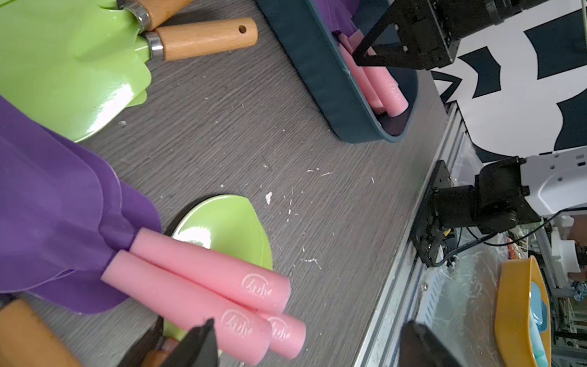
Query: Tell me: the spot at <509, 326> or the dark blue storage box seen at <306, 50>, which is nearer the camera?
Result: dark blue storage box seen at <306, 50>
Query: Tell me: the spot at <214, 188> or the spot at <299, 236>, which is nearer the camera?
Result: spot at <214, 188>
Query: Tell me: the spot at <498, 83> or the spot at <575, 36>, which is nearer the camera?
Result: spot at <575, 36>
